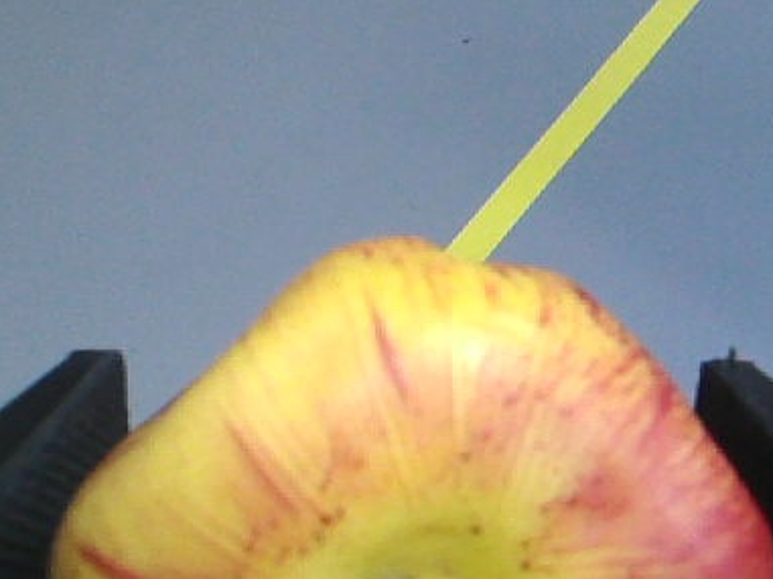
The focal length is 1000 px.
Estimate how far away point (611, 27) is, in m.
1.546
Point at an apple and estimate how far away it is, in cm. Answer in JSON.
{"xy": [435, 484], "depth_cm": 8.8}
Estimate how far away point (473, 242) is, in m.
1.334
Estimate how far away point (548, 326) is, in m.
0.095
